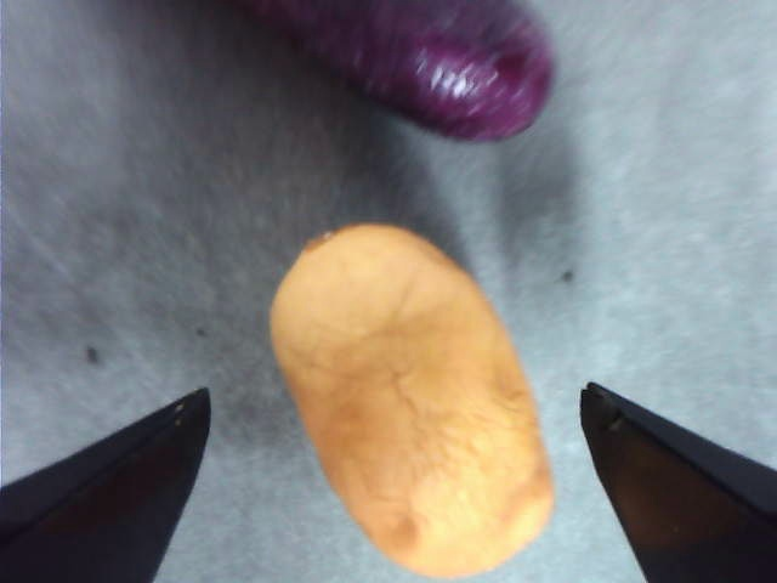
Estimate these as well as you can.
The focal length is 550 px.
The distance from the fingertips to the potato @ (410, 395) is 1.4 cm.
